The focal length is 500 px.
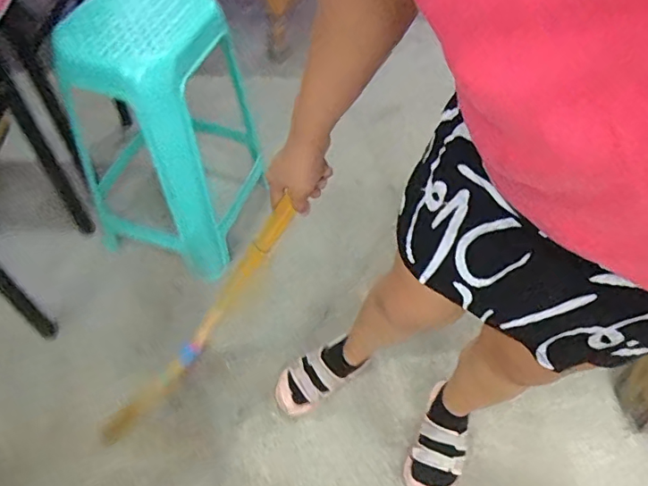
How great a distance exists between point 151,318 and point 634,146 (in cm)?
123.3

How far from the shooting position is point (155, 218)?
127.4cm

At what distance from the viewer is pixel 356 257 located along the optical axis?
4.483 feet

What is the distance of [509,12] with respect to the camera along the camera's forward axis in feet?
0.743

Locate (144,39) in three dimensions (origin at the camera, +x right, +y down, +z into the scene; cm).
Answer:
(-33.5, -37.7, 94.6)

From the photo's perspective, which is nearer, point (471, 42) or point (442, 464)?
point (471, 42)

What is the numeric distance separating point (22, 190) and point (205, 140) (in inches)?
21.83

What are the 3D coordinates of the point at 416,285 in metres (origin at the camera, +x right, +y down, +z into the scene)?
(0.139, 0.065, 0.747)

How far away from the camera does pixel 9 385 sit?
3.647 feet

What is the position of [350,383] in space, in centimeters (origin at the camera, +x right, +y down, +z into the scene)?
(6.3, 33.4, 115.4)

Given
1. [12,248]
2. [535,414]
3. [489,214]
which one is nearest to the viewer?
[489,214]

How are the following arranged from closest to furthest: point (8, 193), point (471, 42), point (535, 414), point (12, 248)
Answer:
point (471, 42) → point (535, 414) → point (12, 248) → point (8, 193)

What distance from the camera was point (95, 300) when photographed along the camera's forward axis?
124.4 cm

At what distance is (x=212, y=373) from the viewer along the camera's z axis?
45.14 inches

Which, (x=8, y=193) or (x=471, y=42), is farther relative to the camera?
(x=8, y=193)

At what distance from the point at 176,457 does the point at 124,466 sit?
107 millimetres

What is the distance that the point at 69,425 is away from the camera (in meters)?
1.118

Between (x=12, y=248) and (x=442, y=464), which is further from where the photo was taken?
(x=12, y=248)

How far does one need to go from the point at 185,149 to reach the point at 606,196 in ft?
3.357

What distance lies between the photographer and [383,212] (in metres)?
1.413

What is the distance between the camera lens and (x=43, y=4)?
121.3 cm

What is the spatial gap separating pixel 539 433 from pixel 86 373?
3.539 ft

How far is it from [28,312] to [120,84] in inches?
23.72
